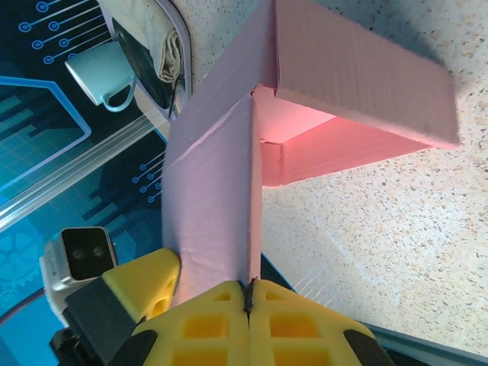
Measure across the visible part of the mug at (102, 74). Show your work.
Physical size ≈ 11.0 cm
Edges: (89, 49), (121, 110)
Apparent size = √((121 - 89)² + (110 - 49)²) = 69 px
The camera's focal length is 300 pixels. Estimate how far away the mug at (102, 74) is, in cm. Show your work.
Distance = focal length · physical size / apparent size = 300 · 11.0 / 69 = 47.8 cm
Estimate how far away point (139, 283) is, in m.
0.162
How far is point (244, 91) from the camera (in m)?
0.098
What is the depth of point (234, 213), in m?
0.102
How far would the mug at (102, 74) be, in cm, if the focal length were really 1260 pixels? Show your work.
Distance = focal length · physical size / apparent size = 1260 · 11.0 / 69 = 200.9 cm
